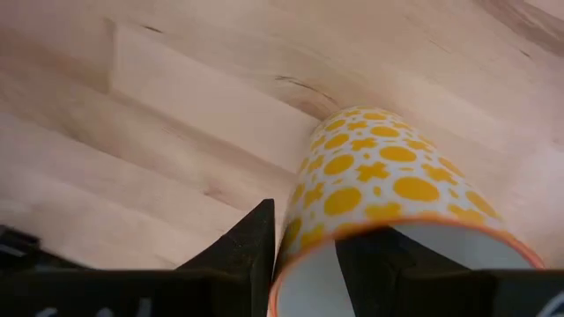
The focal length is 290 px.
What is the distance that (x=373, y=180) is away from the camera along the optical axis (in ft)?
0.27

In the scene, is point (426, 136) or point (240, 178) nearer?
point (426, 136)

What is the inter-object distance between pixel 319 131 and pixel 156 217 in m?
0.16

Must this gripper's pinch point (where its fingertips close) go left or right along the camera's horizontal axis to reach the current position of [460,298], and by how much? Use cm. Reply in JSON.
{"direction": "right", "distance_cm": 1.6}

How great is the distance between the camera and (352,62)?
0.508 feet

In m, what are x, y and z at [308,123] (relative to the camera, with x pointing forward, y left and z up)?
(0.176, -0.017, 0.022)

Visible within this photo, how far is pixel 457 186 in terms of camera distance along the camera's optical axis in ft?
0.27

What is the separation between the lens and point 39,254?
27.2cm

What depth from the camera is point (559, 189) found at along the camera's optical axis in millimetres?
183

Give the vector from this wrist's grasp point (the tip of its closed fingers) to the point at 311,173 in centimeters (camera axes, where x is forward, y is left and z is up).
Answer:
(-0.3, -0.1, 1.3)

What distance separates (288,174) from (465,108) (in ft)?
0.38

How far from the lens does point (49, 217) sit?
24.6 centimetres

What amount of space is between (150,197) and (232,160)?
0.260ft

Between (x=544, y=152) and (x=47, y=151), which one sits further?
(x=47, y=151)

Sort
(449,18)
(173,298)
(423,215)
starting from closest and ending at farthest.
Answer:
(173,298) → (423,215) → (449,18)

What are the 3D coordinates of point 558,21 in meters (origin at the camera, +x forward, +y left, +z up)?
(0.136, -0.133, 0.066)

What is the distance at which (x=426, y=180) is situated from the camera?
0.08m

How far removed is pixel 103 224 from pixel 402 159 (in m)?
0.25

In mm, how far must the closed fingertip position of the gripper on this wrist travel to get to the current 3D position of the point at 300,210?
17

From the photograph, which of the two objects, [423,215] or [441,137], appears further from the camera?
[441,137]

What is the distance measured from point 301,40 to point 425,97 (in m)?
0.08

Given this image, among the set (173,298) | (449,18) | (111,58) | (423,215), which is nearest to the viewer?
(173,298)

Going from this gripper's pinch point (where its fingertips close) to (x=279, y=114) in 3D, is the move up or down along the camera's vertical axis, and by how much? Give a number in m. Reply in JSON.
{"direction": "up", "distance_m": 0.046}

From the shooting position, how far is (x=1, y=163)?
8.64 inches

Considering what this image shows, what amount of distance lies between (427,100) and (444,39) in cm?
3.3

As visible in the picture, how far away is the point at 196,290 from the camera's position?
34mm

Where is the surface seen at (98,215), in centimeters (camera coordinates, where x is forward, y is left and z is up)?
(23.9, 15.5, -4.7)
